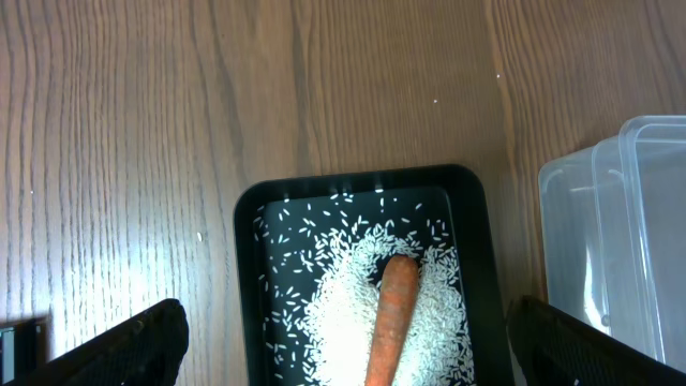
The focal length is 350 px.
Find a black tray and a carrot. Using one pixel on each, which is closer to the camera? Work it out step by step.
Black tray: pixel (444, 187), depth ≈ 29.9 cm
Carrot: pixel (401, 272), depth ≈ 26.4 cm
Depths: 26.4 < 29.9
Closer: carrot
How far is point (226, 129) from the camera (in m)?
0.281
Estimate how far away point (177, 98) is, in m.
0.278
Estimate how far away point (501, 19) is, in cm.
34.2
